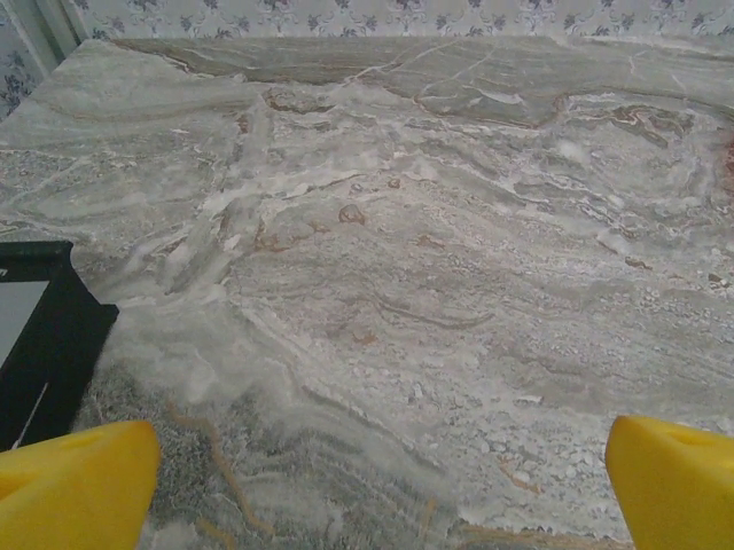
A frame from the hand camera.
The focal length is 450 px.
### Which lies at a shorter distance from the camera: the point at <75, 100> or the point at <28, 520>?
The point at <28, 520>

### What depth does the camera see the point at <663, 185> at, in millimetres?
Approx. 248 millimeters

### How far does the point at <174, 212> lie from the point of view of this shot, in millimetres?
Approx. 237 millimeters

